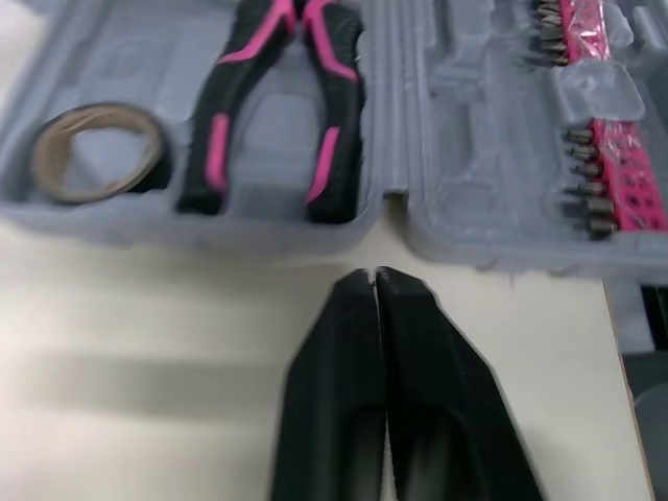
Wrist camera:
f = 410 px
The breadth of the tape roll at column 52, row 148 is about 4.2 cm.
The scene depth at the tape roll at column 52, row 148 is 13.5 cm.
